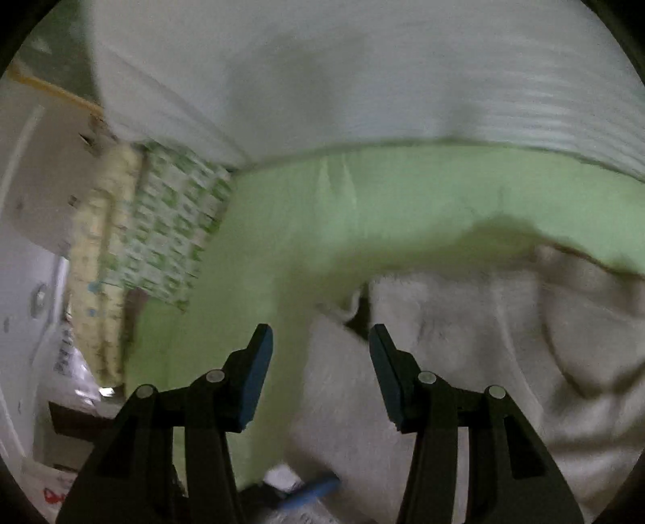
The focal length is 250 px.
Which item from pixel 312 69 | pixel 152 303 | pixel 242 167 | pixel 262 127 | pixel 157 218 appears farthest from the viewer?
pixel 152 303

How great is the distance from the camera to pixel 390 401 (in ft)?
0.256

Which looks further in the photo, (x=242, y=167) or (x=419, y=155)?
(x=242, y=167)

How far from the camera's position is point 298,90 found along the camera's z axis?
0.531 feet

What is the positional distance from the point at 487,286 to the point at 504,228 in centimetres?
4.1

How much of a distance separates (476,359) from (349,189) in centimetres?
18.0

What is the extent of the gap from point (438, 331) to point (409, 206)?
0.321ft

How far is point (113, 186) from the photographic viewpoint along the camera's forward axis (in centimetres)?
42.7

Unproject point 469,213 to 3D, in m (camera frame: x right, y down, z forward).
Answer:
(0.106, -0.037, 0.150)

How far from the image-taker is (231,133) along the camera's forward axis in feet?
0.865

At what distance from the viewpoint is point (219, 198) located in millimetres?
413

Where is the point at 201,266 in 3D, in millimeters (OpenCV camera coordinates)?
(-238, -1, 466)

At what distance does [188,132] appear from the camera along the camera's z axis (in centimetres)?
27.6

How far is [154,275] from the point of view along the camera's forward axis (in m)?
0.452

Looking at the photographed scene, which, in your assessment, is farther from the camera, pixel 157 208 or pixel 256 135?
pixel 157 208

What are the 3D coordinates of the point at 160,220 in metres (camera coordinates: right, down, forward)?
(-0.318, -0.094, 0.422)

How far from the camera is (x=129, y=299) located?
48.7 cm

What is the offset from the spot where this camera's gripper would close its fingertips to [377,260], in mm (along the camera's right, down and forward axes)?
(47, -41, 76)

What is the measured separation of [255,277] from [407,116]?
266 millimetres

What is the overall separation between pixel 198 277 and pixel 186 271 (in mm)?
29

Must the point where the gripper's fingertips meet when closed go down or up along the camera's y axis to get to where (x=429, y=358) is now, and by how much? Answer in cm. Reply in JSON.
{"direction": "down", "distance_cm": 2.6}

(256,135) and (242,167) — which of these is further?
(242,167)

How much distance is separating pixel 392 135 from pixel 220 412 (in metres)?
0.216

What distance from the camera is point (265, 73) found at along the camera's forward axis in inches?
5.80

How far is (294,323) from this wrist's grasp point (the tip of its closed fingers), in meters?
0.140

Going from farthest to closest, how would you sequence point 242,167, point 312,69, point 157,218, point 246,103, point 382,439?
1. point 157,218
2. point 242,167
3. point 246,103
4. point 382,439
5. point 312,69

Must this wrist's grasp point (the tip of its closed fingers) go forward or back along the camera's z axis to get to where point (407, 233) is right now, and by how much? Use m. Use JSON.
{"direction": "forward", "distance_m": 0.058}
